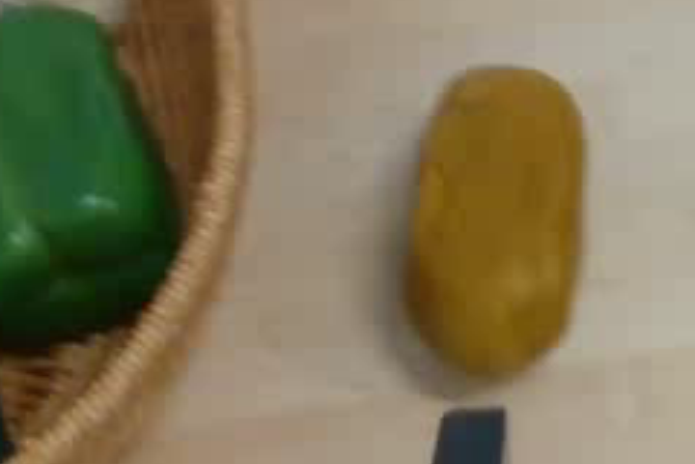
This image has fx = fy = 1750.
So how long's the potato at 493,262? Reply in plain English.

That's around 9cm.

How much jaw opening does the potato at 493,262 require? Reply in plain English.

Just about 5cm.

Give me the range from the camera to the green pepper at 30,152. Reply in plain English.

The depth is 47cm.

